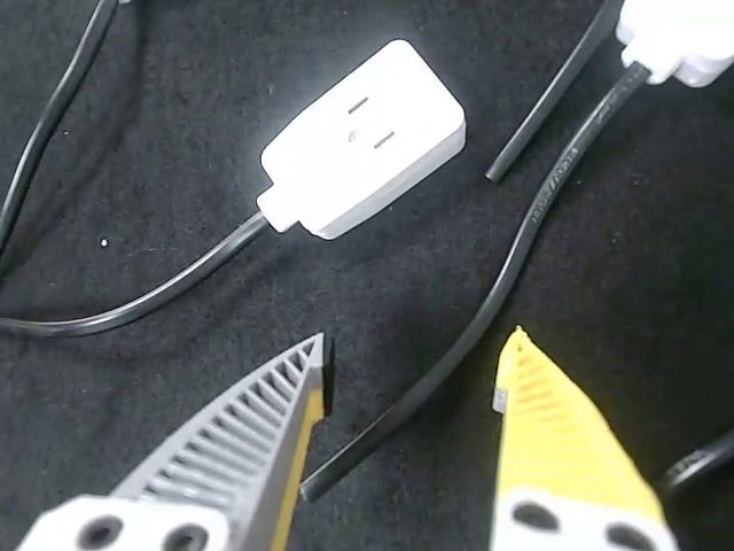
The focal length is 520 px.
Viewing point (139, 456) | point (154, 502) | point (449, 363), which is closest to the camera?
point (154, 502)

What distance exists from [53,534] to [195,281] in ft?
0.31

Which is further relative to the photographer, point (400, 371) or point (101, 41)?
point (101, 41)

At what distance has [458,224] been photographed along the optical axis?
142 mm

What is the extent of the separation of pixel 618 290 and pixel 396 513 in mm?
80

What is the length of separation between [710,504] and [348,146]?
120 mm

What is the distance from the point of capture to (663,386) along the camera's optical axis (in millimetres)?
125

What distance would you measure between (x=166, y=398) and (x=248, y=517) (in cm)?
9.1

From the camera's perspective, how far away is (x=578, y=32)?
0.14 metres

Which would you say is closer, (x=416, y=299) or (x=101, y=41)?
(x=416, y=299)

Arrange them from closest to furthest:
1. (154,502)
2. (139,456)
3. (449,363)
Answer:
1. (154,502)
2. (449,363)
3. (139,456)

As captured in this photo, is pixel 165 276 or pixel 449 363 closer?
pixel 449 363

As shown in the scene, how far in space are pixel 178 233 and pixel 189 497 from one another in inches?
3.97

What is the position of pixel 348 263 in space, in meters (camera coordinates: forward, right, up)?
(0.148, -0.002, 0.002)

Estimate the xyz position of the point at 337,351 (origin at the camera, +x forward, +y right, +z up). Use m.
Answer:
(0.146, -0.005, -0.023)

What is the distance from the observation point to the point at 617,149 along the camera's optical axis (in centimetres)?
13.4

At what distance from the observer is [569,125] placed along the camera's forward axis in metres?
0.14

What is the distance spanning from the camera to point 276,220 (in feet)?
0.46

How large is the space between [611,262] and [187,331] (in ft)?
0.39

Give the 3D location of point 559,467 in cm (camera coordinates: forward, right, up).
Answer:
(8.5, 3.3, -3.2)

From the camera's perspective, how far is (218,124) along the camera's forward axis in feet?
0.54

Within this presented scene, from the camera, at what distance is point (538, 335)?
5.24 inches

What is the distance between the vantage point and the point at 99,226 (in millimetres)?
172
